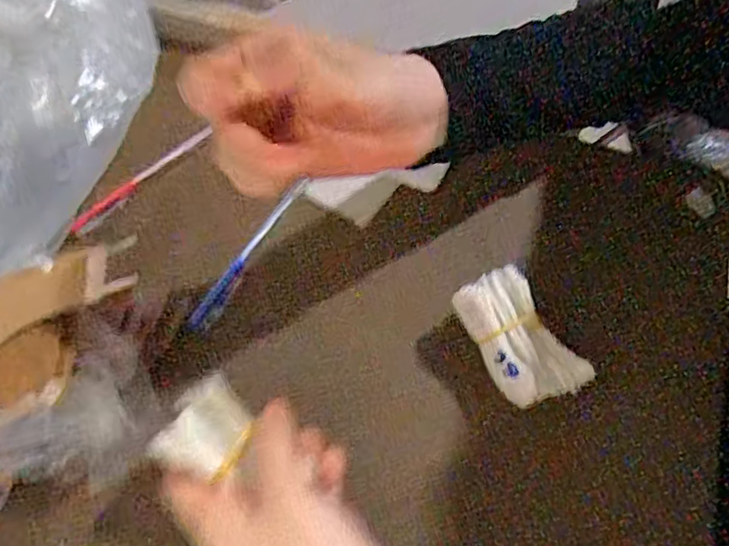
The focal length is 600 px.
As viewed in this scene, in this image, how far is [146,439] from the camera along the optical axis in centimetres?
33.3

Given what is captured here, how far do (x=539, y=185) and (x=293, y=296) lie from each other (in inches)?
7.35

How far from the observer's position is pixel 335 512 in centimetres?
27.9

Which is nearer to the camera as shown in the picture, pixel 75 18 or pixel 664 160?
pixel 75 18

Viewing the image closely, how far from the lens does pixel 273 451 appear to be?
0.30 m

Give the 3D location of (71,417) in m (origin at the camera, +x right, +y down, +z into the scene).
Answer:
(-0.149, 0.073, 0.317)

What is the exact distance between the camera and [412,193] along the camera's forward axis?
407mm

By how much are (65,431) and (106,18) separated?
23.9 cm

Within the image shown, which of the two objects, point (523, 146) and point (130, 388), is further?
point (523, 146)

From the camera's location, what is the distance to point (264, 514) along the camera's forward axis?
0.27 m

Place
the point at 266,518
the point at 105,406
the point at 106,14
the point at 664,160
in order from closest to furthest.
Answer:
the point at 266,518 < the point at 105,406 < the point at 106,14 < the point at 664,160

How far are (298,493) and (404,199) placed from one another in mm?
204

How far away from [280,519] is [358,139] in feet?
0.59

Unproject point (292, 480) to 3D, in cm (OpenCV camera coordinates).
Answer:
(-3.4, 9.8, 28.7)

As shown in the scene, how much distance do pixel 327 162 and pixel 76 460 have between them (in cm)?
20.0

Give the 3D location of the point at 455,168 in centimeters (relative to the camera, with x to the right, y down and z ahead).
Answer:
(6.2, -7.1, 40.7)

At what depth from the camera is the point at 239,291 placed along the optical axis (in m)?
0.38

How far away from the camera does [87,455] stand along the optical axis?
0.32m

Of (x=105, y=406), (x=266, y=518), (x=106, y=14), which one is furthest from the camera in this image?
(x=106, y=14)

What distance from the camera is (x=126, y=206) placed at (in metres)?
0.41

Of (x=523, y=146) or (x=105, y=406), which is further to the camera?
(x=523, y=146)

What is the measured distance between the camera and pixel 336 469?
0.29 metres

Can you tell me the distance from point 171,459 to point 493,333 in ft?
0.58
